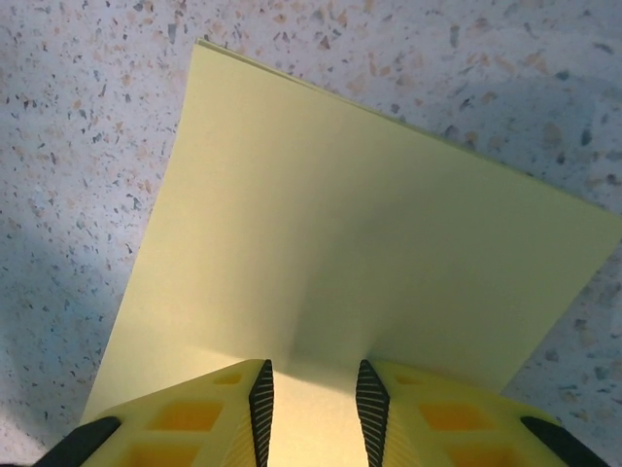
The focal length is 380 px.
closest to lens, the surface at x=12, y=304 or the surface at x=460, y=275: surface at x=460, y=275
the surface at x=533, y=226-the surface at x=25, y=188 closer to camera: surface at x=533, y=226
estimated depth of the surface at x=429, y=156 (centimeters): 7
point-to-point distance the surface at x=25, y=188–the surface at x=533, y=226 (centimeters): 15
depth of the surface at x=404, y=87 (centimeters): 7
